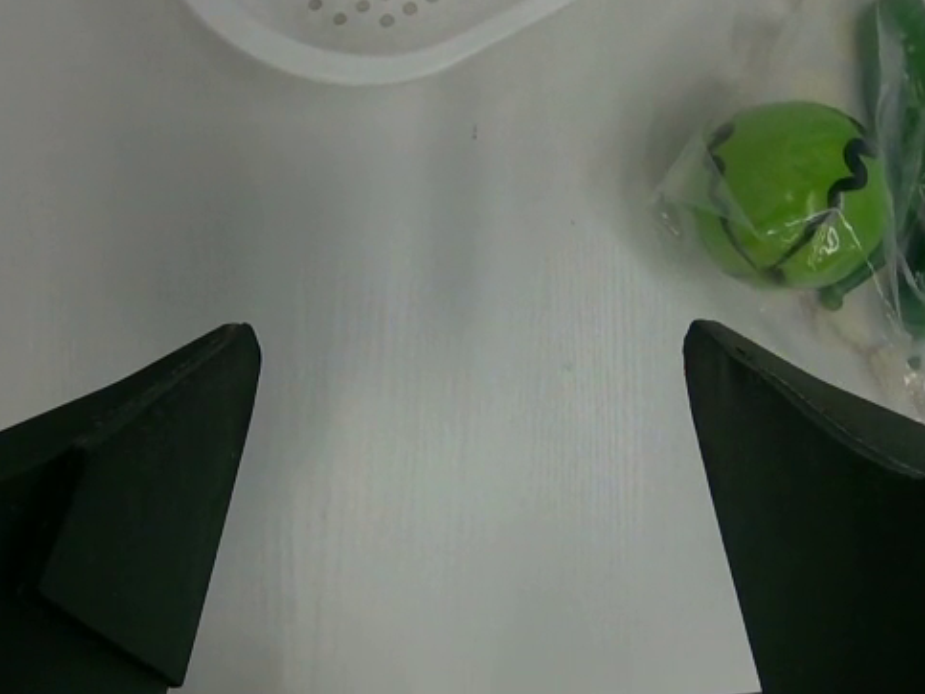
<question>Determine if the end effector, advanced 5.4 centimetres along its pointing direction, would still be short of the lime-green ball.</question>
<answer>yes</answer>
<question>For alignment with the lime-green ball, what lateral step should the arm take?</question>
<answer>right: 13 centimetres</answer>
